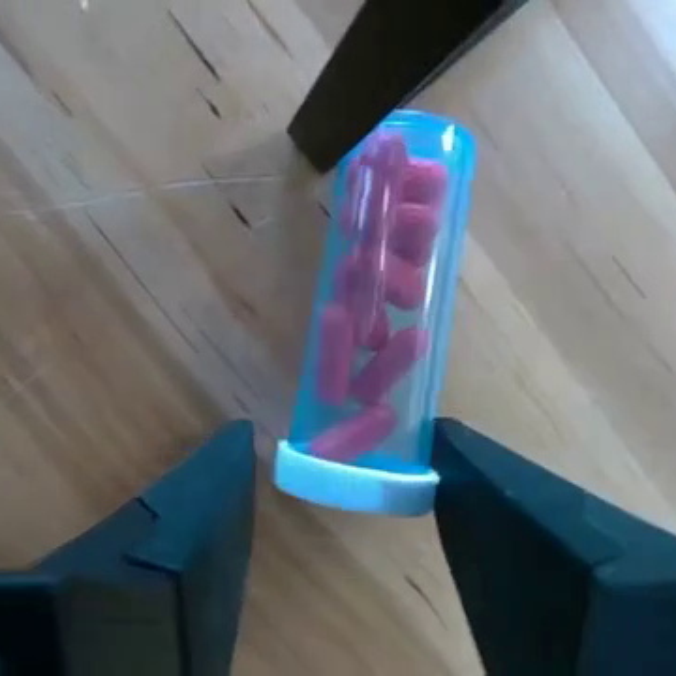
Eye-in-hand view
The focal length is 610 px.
Query: Determine the physical width of the pink-filled medicine bottle. Give it in cm. Tell me briefly.
Result: About 2.2 cm.
Query: What's the depth to the pink-filled medicine bottle (cm)? Tell me briefly.
Result: Looks like 9.4 cm.
Query: The white cap — depth (cm)? Answer in a sentence.
Result: The depth is 9.0 cm.
Query: I'm curious how long the pink-filled medicine bottle is. Give it in cm. Answer in a sentence.
Result: It's about 6.3 cm long.
